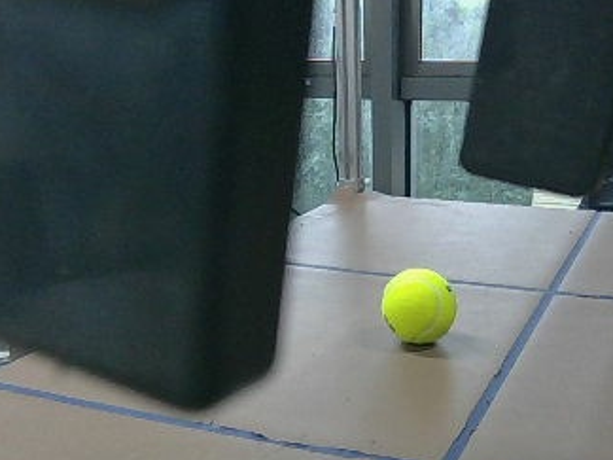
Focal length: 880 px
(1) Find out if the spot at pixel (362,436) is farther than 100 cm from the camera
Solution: No.
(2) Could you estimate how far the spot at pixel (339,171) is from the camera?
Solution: That's 140.1 cm.
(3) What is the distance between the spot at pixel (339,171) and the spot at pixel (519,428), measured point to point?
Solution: About 82.5 cm, straight-line.
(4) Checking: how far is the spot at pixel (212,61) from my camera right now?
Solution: The spot at pixel (212,61) sits about 10.6 cm away.
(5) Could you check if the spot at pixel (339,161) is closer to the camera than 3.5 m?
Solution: Yes.
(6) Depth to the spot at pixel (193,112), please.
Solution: 10.8 cm or so.
